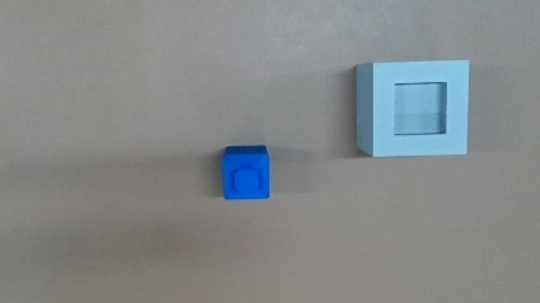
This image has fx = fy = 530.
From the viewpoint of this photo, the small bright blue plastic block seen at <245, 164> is 52.3 cm away.
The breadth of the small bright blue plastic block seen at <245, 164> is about 4.5 cm.
